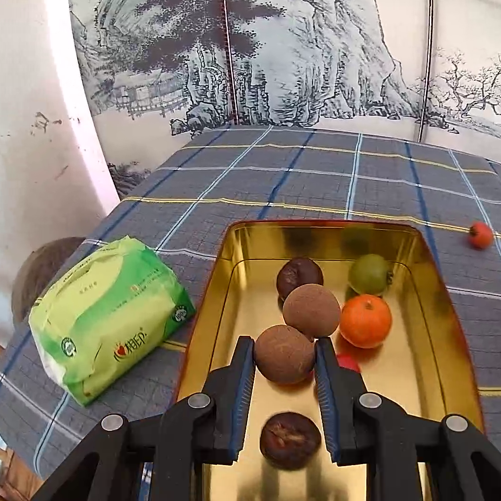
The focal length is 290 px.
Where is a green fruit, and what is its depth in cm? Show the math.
Location: (369, 273)
Edge pixels: (348, 272), (392, 276)
Apparent span = √((392 - 348)² + (276 - 272)²) = 44 px
Real span ≈ 3.7 cm
Distance from the camera = focal length × real span / apparent span = 290 × 3.7 / 44 = 24.4 cm
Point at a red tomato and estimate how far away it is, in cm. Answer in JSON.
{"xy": [480, 235], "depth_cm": 28.3}
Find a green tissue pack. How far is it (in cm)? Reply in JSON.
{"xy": [108, 319], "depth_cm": 18.2}
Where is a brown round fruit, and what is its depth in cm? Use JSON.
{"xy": [284, 354], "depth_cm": 10.7}
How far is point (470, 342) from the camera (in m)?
0.212
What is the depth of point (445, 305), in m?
0.189
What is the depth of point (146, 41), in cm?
52.2
